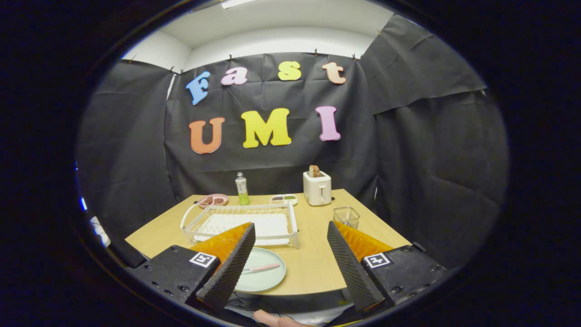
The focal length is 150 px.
Q: I wonder if the upright bottle at x=241, y=189 is further away from the camera than the wooden table at x=313, y=268. Return a boolean.
A: True
Q: Depth comparison between the pink dish at x=216, y=200 and point x=239, y=143: which is farther? Tell me briefly.
A: That's point x=239, y=143.
Q: Tell me if the cream toaster at x=317, y=187 is farther away than point x=286, y=266. Return a boolean.
A: True
Q: Work out how far point x=358, y=134 is from the camera's viewpoint. Tell me briefly.
A: 102.4 centimeters or so.
